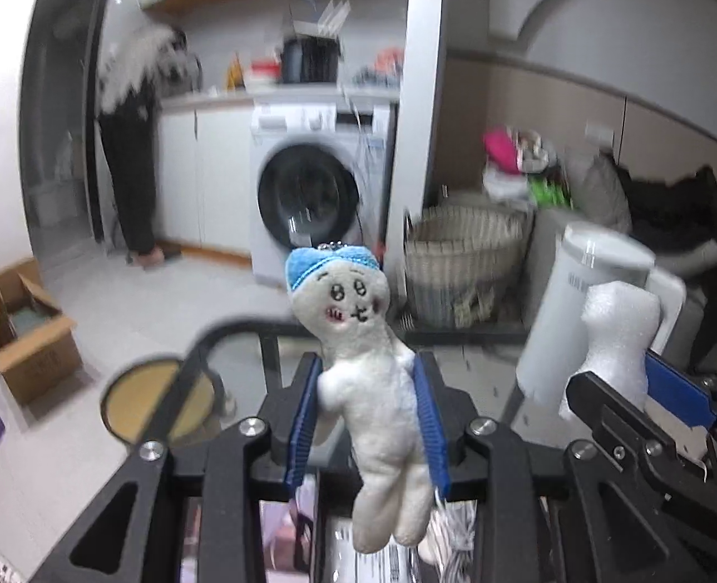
Input: At what distance from the camera does the white plush doll appear (inches)? Leave out the unit.
Output: 4.4
Input: Answer this for the image: the point at (516, 132) closer to the camera than the point at (567, 250)?
Output: no
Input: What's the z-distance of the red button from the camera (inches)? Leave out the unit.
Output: not in view
Input: Give the depth of the point at (543, 117) relative to the camera. Report lengths in inches. Leave out the unit.
Output: 55.9
